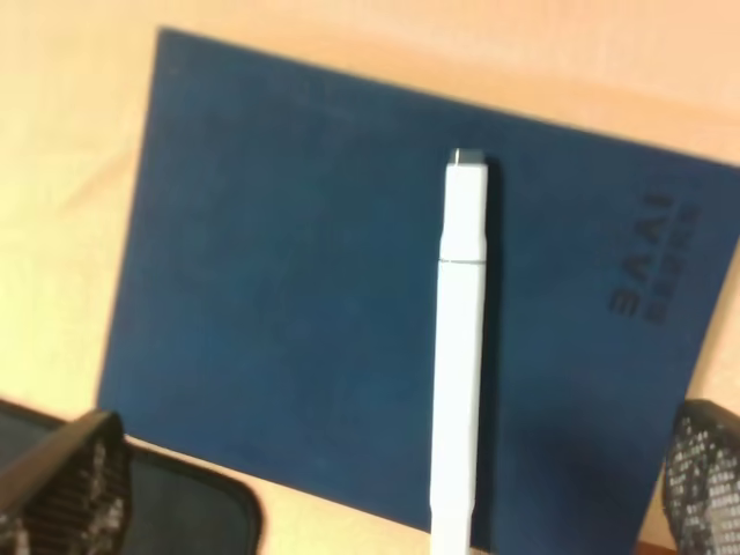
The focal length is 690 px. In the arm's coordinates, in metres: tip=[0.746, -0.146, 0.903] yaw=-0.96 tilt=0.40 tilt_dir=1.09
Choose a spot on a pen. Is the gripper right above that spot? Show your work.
Pen: pixel (460, 347)
Where the gripper would land: (446, 358)
Offset right in the picture ≈ 0.005 m
Offset up in the picture ≈ 0.004 m
Picture right, in the arm's axes = (cos(yaw), sin(yaw)) = (cos(-0.96), sin(-0.96)) = (0.574, -0.819)
Picture up, in the arm's axes = (-sin(yaw), cos(yaw)) = (0.819, 0.574)
Move = offset right × picture right + offset up × picture up = 0.005 × (0.574, -0.819) + 0.004 × (0.819, 0.574) = (0.006, -0.002) m
New position = tip + move = (0.746, -0.146) + (0.006, -0.002) = (0.752, -0.148) m
Distance to move = √(0.006² + (-0.002)²) = 0.006 m
Lined up (within 0.02 m)? 0.006 < 0.02, so yes
